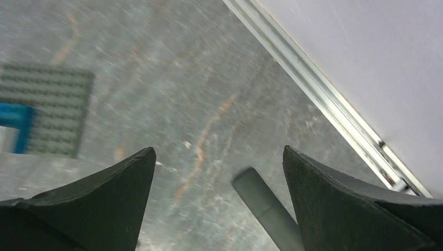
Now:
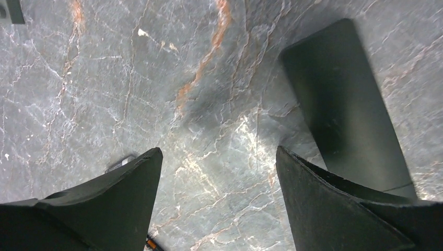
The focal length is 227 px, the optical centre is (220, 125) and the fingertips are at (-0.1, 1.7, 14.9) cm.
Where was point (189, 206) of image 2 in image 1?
out of view
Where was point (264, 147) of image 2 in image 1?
[222, 217]
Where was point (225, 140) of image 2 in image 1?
[202, 217]
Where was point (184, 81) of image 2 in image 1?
[179, 186]
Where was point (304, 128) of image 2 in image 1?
[241, 203]
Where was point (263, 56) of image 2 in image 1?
[218, 172]
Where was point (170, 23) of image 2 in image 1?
[175, 159]
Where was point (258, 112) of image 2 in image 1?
[219, 198]
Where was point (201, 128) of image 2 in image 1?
[187, 212]
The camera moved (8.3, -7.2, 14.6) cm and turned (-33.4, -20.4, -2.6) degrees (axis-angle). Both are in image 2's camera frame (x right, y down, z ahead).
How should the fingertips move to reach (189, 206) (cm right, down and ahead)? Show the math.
Same point in image 1: out of view, so can't triangulate
Depth ~ 20.3 cm
Right of the camera = (x - centre x) * depth / focal length = (189 - 220) * 20.3 / 227 = -2.8 cm
Down from the camera = (y - centre y) * depth / focal length = (206 - 125) * 20.3 / 227 = 7.2 cm
From the fingertips = (right, down, depth) - fingertips = (-2.8, 7.2, 20.3) - (-0.1, 1.7, 14.9) = (-2.7, 5.5, 5.4) cm
Between the fingers? no
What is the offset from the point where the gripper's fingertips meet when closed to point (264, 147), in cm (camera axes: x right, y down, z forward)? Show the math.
Same point in image 1: (222, 217)
Lens distortion: small
Corrected for the turn = (222, 217) rotated by (33.4, 20.4, 2.6) degrees = (305, 81)
Shift in y = 81 - 147 = -66 px
Pixels from centre = 81 - 125 = -44 px
Depth = (focal length * move down - pixels from centre * move ahead) / shift = (227 * (-7.2) - (-44) * 14.6) / (-66) = (-1634.4 - (-642.4)) / (-66) = -992 / (-66) = 15.0 cm
Right of the camera = (x - centre x) * depth / focal length = (264 - 220) * 15.0 / 227 = 2.9 cm
Down from the camera = (y - centre y) * depth / focal length = (147 - 125) * 15.0 / 227 = 1.5 cm
From the fingertips = (right, down, depth) - fingertips = (2.9, 1.5, 15.0) - (-0.1, 1.7, 14.9) = (3.0, -0.2, 0.1) cm
Between the fingers? maybe
